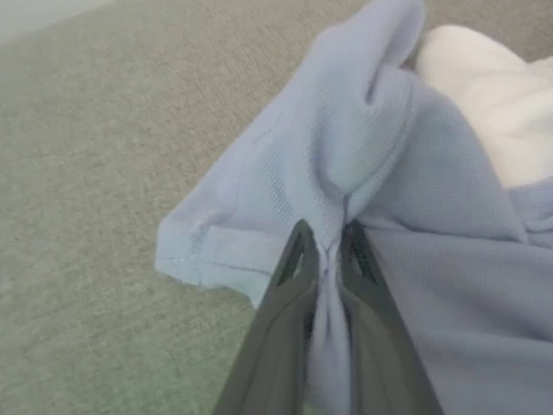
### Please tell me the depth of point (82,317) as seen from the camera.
~13.8 cm.

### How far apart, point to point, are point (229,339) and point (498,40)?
~18.2 cm.

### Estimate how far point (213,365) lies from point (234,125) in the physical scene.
~9.7 cm.

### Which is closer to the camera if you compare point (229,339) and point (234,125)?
Point (229,339).

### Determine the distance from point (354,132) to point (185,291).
~8.1 cm.

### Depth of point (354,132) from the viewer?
~8.7 cm.

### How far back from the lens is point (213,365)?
~12.0 cm.

